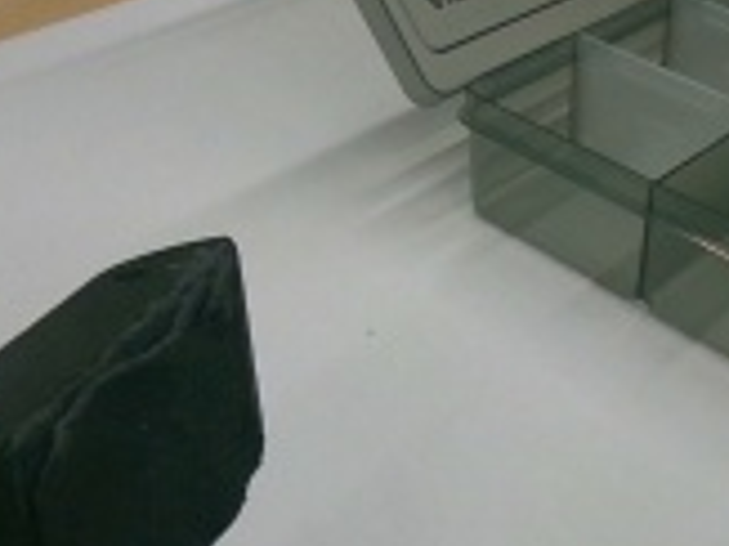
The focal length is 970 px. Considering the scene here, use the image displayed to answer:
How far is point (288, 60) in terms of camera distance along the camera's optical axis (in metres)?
0.375

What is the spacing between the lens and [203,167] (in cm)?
32.3

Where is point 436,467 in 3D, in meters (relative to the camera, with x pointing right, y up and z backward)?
(0.016, -0.044, -0.219)

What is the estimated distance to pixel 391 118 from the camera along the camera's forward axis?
340 millimetres

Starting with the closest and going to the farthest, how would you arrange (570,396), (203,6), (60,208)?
(570,396) < (60,208) < (203,6)

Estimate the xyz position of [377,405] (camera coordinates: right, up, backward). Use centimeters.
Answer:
(0.4, -3.1, -23.6)

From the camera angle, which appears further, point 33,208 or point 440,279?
point 33,208

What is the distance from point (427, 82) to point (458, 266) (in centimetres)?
5.4

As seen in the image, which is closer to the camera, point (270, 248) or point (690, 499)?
point (690, 499)

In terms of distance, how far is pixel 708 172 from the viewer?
243 millimetres

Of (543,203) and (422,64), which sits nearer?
(543,203)

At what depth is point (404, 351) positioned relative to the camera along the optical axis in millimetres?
249

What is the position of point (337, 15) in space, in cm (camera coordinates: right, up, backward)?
(-0.8, 10.1, -40.3)

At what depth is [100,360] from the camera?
0.079 m

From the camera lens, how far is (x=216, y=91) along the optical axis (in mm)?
360

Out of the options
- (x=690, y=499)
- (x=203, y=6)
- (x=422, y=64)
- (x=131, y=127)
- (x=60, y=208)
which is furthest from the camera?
(x=203, y=6)

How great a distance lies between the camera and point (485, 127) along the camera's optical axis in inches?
10.29

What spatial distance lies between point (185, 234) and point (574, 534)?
149 millimetres

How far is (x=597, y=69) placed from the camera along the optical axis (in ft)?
0.931

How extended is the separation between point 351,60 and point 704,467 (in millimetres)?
220

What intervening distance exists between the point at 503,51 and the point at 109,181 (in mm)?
125

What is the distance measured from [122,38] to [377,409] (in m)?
0.219

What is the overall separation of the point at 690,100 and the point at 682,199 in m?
0.055
